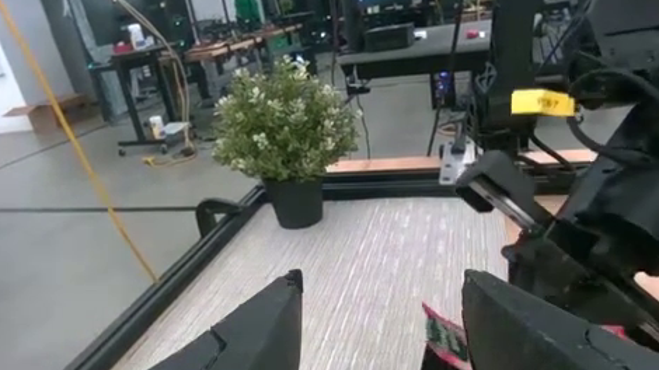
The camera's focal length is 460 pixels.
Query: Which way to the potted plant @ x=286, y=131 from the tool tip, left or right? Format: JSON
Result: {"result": "left"}
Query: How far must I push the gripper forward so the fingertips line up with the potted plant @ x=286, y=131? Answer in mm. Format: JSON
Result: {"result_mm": 432}
